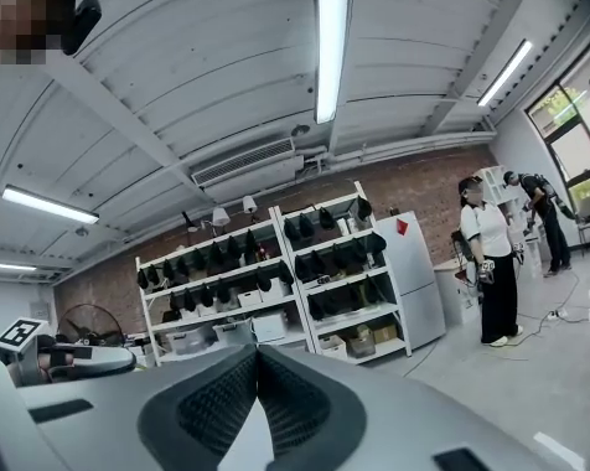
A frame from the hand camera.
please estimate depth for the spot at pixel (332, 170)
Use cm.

305.1 centimetres, roughly.

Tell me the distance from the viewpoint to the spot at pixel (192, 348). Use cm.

It's roughly 198.3 centimetres from the lens.

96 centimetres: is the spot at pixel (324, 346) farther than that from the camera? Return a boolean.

True

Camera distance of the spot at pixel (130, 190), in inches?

It's roughly 77.4 inches from the lens.

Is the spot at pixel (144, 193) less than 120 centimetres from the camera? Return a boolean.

False

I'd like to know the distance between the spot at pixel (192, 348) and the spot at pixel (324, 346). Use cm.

That's roughly 176.0 centimetres.

